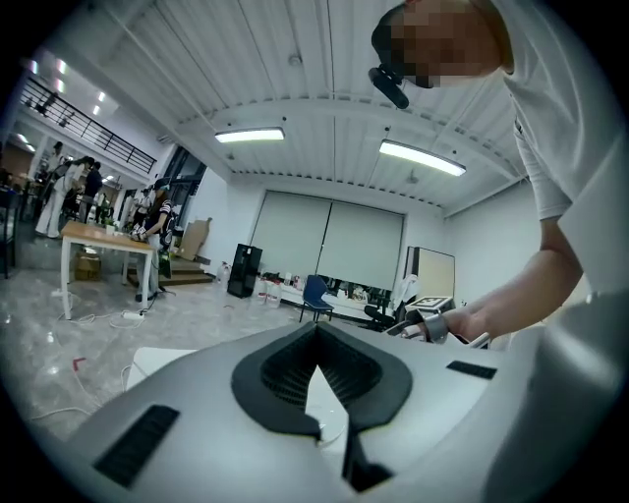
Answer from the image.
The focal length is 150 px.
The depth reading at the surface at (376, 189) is 324 centimeters.
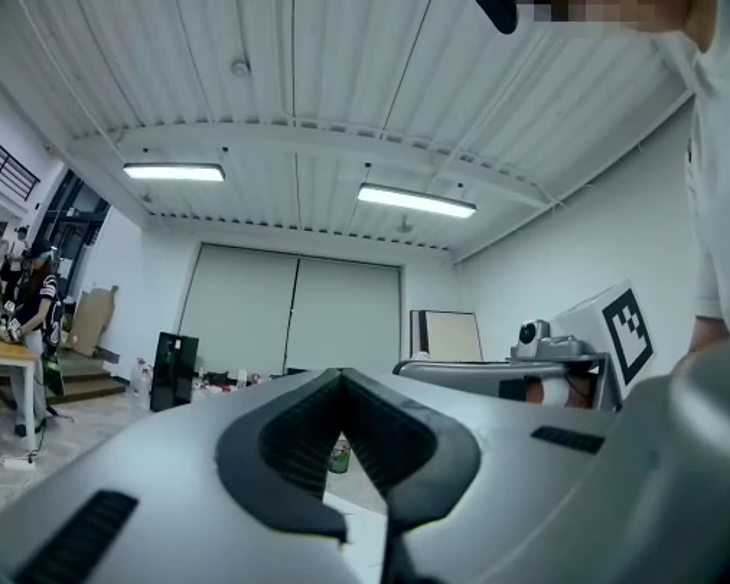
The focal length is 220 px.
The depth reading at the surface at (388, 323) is 385 centimeters.
